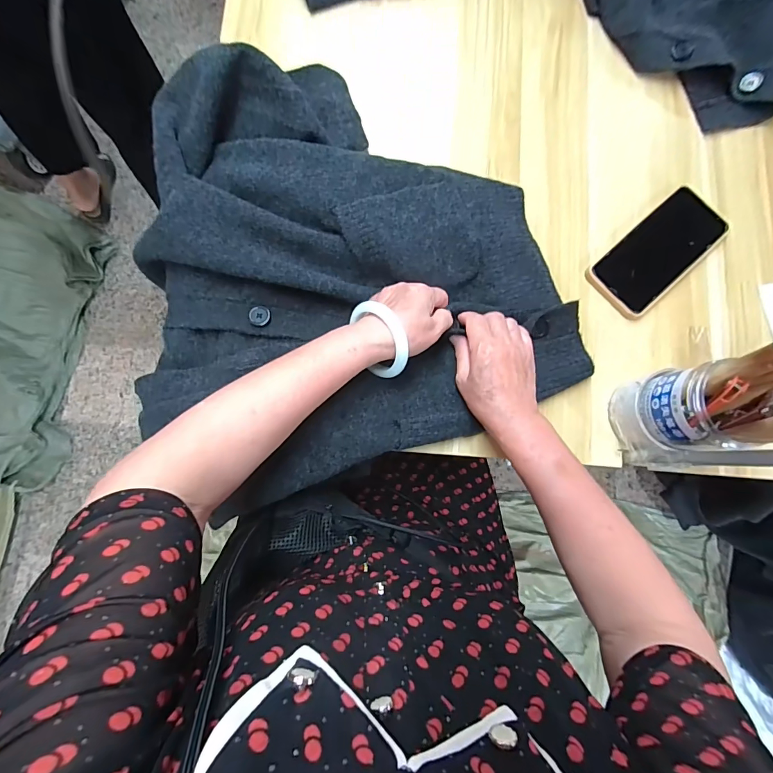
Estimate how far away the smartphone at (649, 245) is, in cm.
44.4
